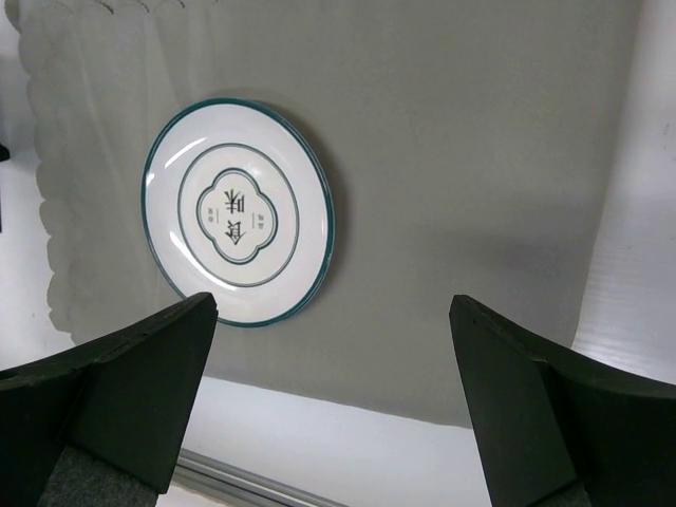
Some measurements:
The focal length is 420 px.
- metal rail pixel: (243,481)
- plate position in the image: (239,211)
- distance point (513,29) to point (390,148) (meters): 0.10
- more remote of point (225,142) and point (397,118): point (225,142)
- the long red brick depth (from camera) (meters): long red brick not visible
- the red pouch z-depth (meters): not in view
